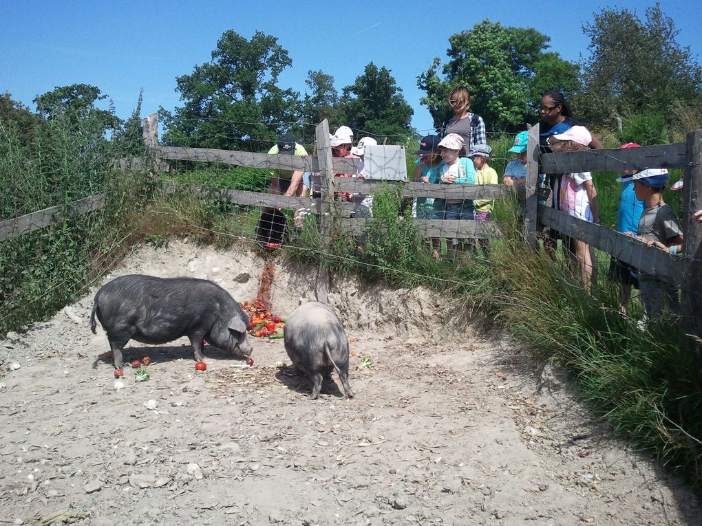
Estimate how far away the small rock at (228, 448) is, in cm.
434.8
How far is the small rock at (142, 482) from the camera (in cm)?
397.1
